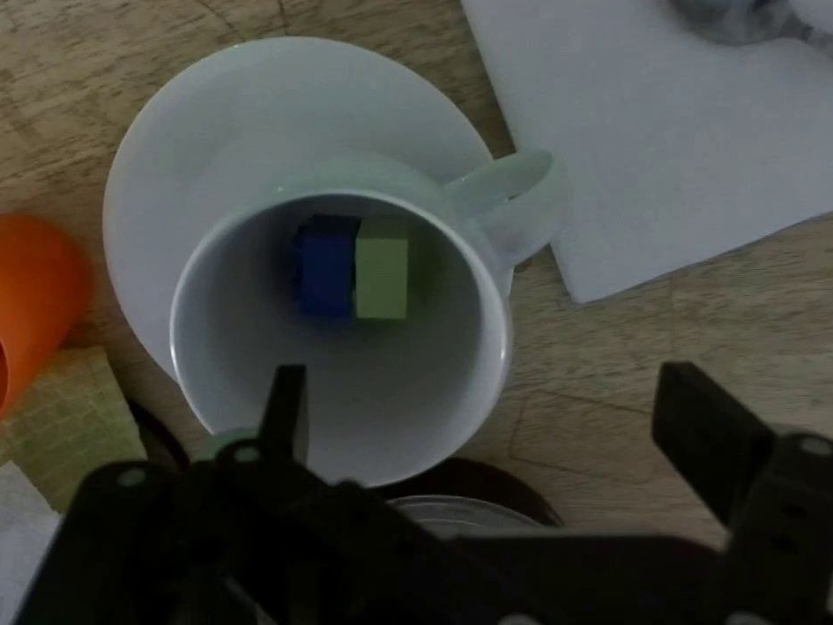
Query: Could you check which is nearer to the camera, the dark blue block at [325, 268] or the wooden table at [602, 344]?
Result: the dark blue block
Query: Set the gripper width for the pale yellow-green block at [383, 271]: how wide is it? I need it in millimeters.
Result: approx. 19 mm
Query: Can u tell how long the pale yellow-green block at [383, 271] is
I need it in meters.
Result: approx. 0.038 m
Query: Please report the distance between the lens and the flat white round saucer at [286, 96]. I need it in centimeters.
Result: approx. 24.7 cm
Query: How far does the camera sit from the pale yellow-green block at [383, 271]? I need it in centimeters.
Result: approx. 23.7 cm
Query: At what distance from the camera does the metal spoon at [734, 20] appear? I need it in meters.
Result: approx. 0.224 m
